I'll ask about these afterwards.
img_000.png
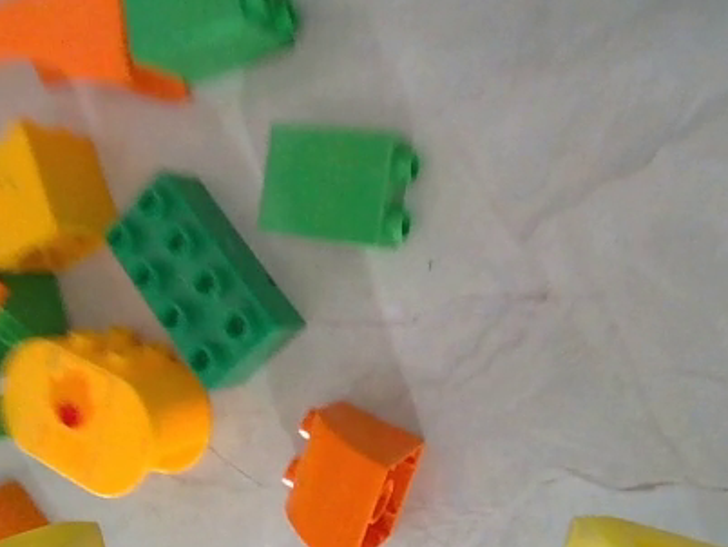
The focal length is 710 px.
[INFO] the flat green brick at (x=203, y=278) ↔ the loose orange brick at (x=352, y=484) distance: 7.4 cm
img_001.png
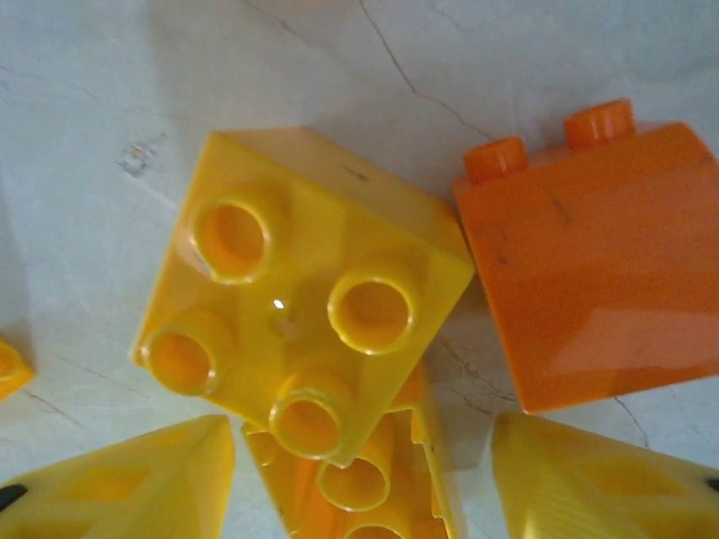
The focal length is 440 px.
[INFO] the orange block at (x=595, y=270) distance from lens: 5.5 cm
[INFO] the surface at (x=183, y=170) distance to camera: 8.7 cm
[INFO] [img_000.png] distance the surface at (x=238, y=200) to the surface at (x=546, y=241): 9.6 cm
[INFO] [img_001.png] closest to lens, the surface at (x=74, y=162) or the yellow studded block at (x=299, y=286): the yellow studded block at (x=299, y=286)
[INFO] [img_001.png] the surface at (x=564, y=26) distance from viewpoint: 7.0 cm
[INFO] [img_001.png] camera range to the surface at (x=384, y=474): 7.6 cm
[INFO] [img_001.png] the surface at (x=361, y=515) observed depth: 8.2 cm
